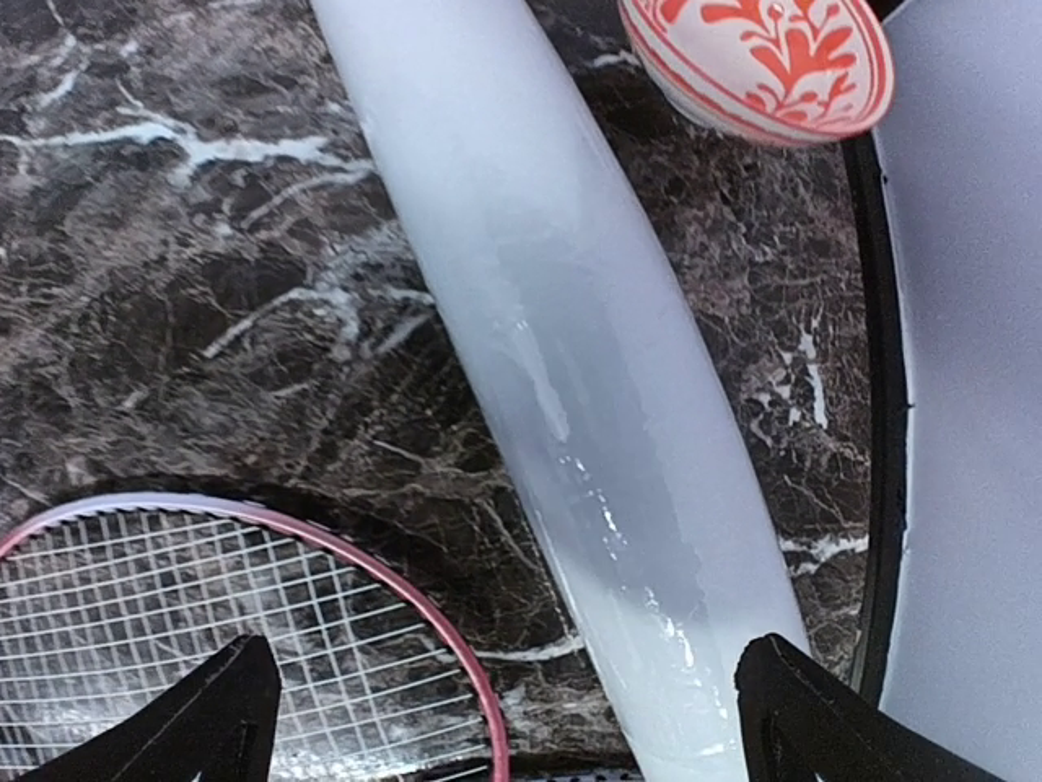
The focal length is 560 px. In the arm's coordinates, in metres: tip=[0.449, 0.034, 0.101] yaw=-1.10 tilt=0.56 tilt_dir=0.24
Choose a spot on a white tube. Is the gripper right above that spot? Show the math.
White tube: at (562, 305)
Spot straight below the gripper: (472, 573)
Error right in the image: about 0.018 m
Error up in the image: about 0.076 m
Image right, in the arm's axes = (cos(yaw), sin(yaw)) = (cos(-1.10), sin(-1.10)) = (0.454, -0.891)
Image up, in the arm's axes = (-sin(yaw), cos(yaw)) = (0.891, 0.454)
Move = error right * image right + error up * image up = 0.018 * (0.454, -0.891) + 0.076 * (0.891, 0.454) = (0.076, 0.018) m
New position = tip + move = (0.449, 0.034) + (0.076, 0.018) = (0.525, 0.052) m
Distance to move = sqrt(0.076^2 + 0.018^2) = 0.078 m
Lined up (within 0.02 m)? 0.078 >= 0.02, so no
